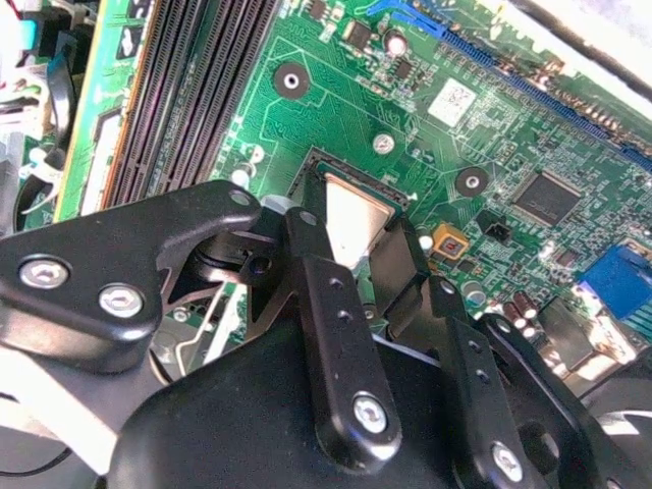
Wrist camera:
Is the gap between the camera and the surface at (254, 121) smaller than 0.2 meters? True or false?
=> True.
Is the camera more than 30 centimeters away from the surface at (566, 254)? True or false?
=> False.
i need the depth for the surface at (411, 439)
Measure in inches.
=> Approximately 2.8 inches.
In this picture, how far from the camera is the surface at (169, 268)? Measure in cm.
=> About 8.9 centimeters from the camera.
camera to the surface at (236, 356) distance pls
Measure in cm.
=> About 7.0 centimeters.
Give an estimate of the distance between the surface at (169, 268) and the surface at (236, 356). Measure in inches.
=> Looks like 1.2 inches.
